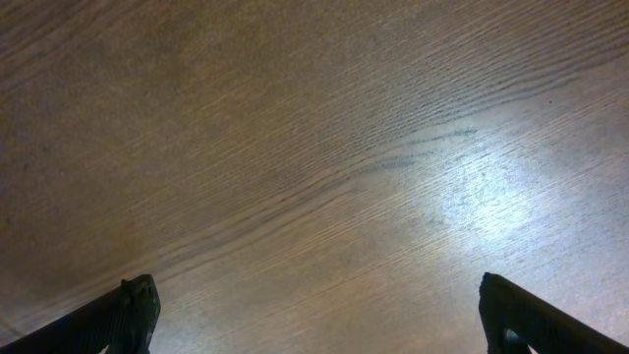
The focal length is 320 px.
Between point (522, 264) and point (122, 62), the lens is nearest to point (122, 62).
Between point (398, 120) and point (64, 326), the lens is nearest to point (64, 326).
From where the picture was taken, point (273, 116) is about 216 mm away.
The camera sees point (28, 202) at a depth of 226 mm.
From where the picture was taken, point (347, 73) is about 209 mm away.
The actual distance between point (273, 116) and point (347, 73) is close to 57 mm.
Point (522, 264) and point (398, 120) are 179 mm apart.
